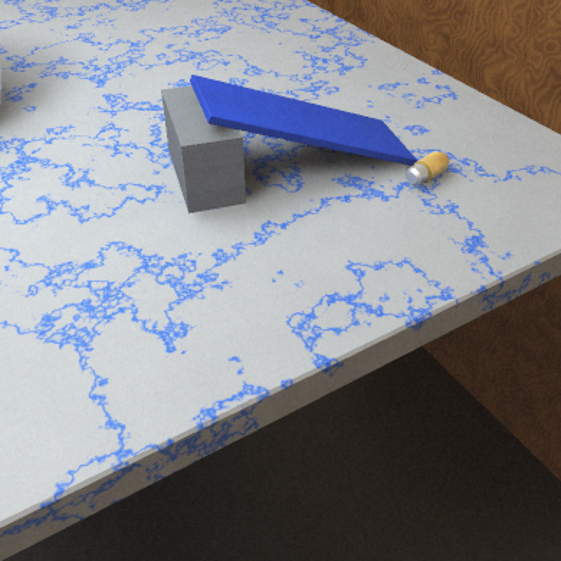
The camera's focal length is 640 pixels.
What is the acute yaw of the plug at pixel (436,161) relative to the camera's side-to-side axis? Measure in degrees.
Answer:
42
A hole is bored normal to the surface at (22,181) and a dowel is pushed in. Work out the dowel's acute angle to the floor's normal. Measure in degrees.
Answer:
0
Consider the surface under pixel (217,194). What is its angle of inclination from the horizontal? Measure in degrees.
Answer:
90
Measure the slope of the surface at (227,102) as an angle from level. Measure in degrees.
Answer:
21
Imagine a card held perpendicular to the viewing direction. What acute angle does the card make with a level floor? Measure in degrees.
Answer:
48
